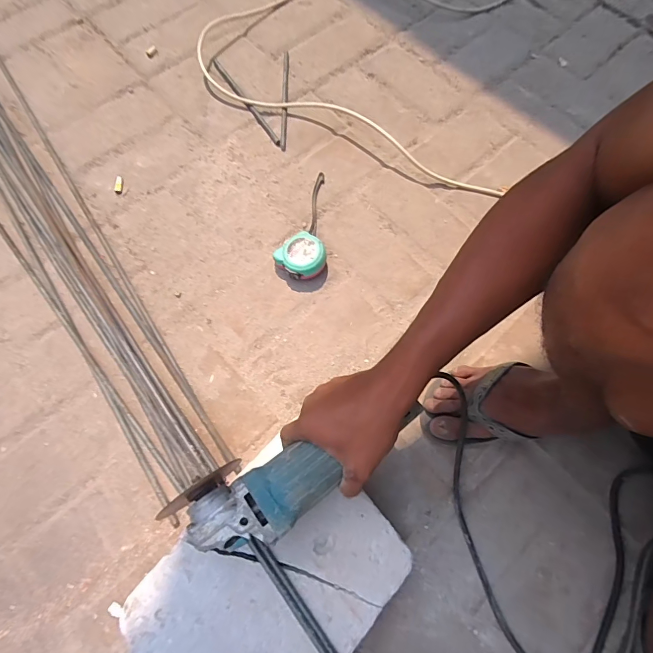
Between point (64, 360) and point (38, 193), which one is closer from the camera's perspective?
point (64, 360)

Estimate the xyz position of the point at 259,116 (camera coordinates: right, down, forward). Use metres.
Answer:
(-0.122, -0.380, 0.695)

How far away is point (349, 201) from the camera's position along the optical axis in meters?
0.635

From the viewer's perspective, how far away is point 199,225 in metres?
0.618

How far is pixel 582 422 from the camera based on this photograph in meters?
0.443

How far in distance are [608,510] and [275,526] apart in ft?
1.393

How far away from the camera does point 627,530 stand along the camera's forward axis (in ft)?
1.580

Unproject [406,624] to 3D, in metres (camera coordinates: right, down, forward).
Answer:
(0.090, 0.338, 0.437)

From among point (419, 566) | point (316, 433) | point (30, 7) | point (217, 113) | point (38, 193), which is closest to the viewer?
point (316, 433)

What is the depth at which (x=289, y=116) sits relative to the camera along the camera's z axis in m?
0.693

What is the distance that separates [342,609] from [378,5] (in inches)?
41.28

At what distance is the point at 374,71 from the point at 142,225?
1.723 ft

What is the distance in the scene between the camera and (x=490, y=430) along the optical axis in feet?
1.537

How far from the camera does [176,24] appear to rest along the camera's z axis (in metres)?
0.795

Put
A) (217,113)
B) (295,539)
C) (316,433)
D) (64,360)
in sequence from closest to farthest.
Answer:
(316,433)
(295,539)
(64,360)
(217,113)

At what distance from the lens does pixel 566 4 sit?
826 mm

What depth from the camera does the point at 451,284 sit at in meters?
0.327

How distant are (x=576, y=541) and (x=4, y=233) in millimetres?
919

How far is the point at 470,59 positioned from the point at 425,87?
12.2 centimetres

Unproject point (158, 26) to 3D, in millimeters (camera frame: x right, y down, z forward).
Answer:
(-350, -623, 800)

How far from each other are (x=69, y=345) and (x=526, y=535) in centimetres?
65.1

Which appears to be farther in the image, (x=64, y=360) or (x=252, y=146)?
(x=252, y=146)

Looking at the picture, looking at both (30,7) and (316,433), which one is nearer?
(316,433)
